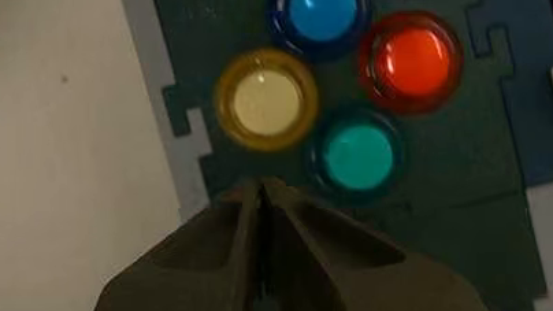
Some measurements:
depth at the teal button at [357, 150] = 180 mm
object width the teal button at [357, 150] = 21 mm
